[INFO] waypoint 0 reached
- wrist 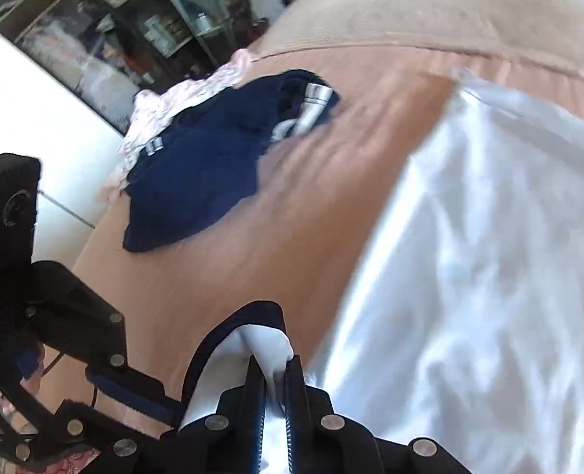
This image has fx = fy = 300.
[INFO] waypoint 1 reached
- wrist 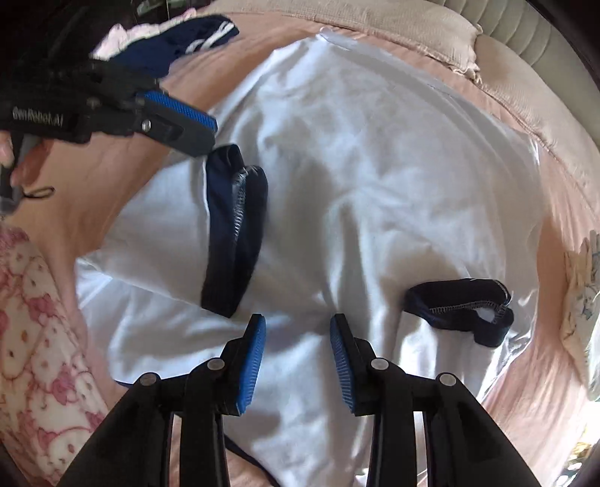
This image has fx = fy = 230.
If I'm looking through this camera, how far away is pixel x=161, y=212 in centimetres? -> 13.7 centimeters
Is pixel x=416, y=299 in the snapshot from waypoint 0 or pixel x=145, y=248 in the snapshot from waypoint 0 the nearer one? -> Pixel x=416, y=299 in the snapshot from waypoint 0
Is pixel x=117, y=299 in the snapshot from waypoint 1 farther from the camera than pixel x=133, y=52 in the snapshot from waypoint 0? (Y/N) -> N
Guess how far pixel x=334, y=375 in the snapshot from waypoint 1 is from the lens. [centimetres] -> 12.0 centimeters
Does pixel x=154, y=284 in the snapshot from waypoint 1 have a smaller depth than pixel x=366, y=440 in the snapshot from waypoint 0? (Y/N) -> N
